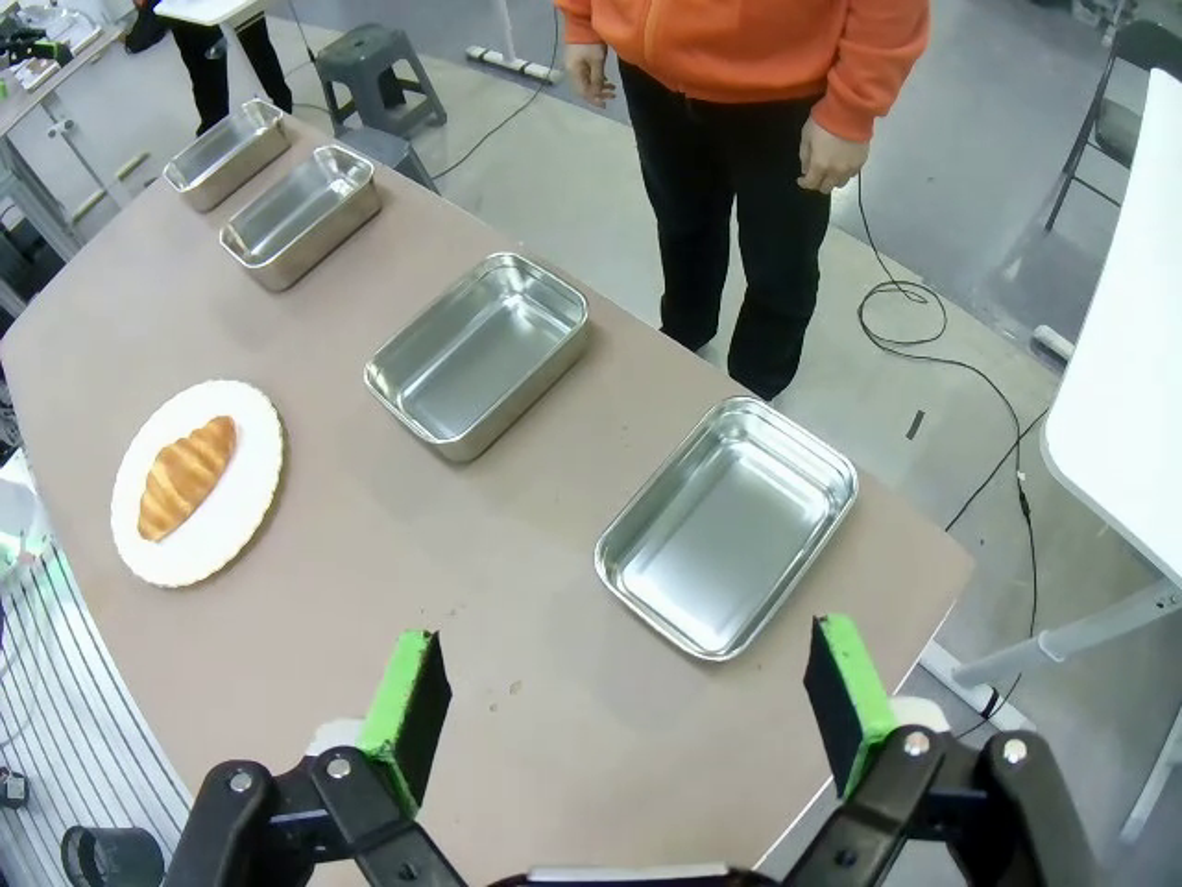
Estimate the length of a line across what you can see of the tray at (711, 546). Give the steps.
Real span ≈ 18.4 cm
Opposite edges: (648, 621), (807, 433)
Span in the image = √((807 − 648)² + (621 − 433)²) = 246 px
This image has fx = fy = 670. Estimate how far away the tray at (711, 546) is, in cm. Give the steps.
Distance = focal length × real span ÷ span in the image = 670 × 18.4 ÷ 246 = 50.1 cm
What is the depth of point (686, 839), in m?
0.41
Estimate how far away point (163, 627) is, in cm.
52.8
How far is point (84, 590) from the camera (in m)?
0.56
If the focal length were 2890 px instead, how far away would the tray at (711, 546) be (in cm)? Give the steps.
Distance = focal length × real span ÷ span in the image = 2890 × 18.4 ÷ 246 = 216.2 cm
